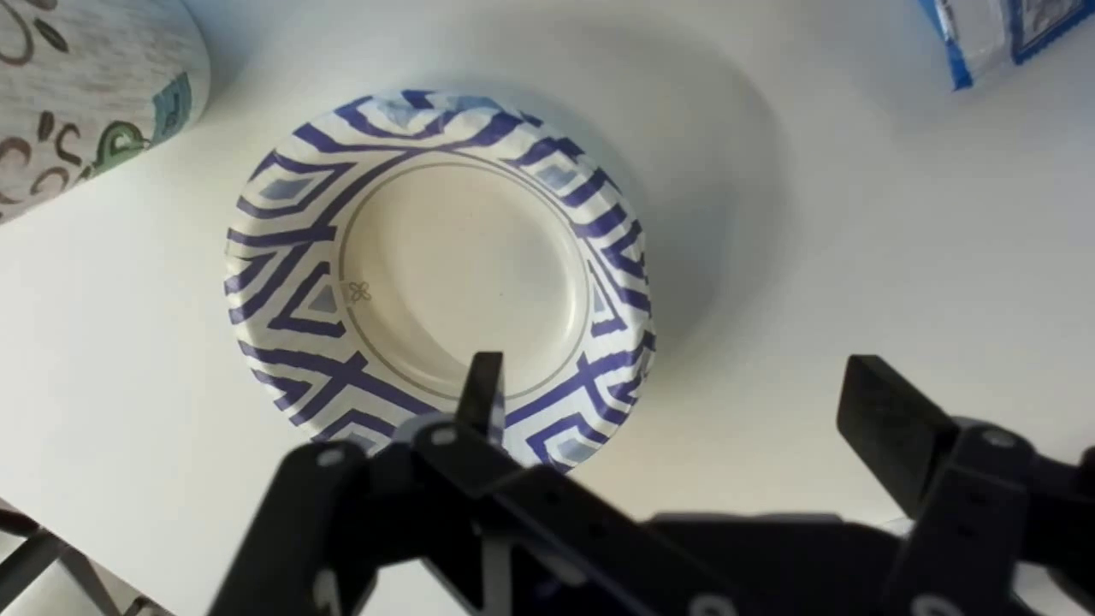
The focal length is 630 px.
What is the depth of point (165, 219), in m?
0.254
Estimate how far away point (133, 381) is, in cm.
29.3
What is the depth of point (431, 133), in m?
0.189
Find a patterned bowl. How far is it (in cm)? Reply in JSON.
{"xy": [435, 233], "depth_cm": 23.8}
